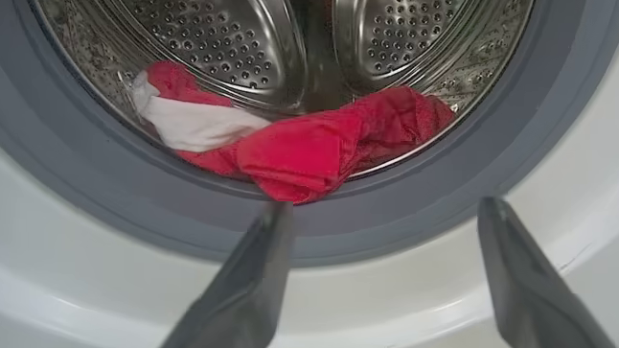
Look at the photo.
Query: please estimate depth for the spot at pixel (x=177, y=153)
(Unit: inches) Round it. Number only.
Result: 13
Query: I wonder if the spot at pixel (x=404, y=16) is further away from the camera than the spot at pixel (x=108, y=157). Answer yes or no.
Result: yes
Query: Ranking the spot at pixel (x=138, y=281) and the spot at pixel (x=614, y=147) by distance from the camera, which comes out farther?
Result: spot at pixel (x=138, y=281)
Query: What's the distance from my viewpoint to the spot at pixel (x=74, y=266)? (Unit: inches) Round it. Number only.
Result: 12
